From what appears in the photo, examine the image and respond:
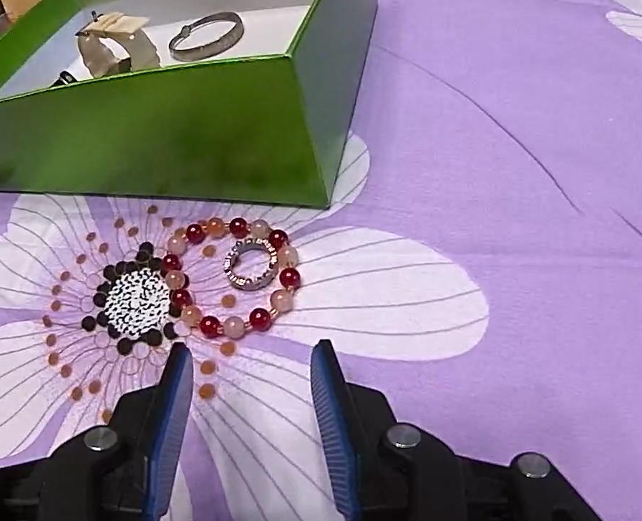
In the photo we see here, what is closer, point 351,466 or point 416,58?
point 351,466

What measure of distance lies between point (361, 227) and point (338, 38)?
0.085 metres

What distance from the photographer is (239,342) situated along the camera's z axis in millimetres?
158

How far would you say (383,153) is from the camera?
20.0 cm

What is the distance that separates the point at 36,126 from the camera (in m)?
0.174

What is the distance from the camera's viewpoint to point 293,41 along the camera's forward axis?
12.9 cm

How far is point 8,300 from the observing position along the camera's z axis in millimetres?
185

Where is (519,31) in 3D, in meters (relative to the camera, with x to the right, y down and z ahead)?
(0.141, -0.150, 0.247)

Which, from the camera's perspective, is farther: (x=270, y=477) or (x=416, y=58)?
(x=416, y=58)

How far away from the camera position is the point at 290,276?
0.167m

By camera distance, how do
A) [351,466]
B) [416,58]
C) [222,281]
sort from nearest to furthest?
[351,466] → [222,281] → [416,58]

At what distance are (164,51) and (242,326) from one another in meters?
0.251

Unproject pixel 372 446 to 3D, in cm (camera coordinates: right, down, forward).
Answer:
(1.1, 3.6, 8.1)

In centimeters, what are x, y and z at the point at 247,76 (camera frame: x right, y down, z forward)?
(-2.3, -6.0, 13.4)

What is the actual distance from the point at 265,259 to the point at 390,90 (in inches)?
4.76

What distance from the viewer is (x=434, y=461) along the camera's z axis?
75 mm

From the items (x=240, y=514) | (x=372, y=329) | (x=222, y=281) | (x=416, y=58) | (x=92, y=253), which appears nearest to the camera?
(x=240, y=514)

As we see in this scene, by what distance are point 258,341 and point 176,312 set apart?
3.8 cm

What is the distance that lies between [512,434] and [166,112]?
168 millimetres

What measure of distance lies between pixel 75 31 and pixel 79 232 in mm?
253

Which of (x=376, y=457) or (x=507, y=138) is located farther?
(x=507, y=138)

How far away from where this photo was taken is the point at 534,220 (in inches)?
6.58

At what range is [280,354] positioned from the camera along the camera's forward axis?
15.3 cm
